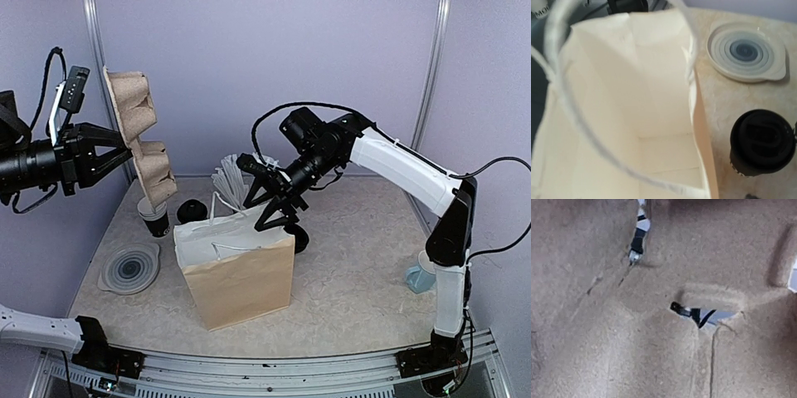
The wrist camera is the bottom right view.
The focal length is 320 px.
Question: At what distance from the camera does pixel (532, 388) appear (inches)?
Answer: 3 inches.

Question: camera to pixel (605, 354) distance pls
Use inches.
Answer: 3 inches.

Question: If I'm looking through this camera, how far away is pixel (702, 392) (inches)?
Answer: 3 inches.

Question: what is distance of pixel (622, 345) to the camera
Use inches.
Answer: 3 inches.

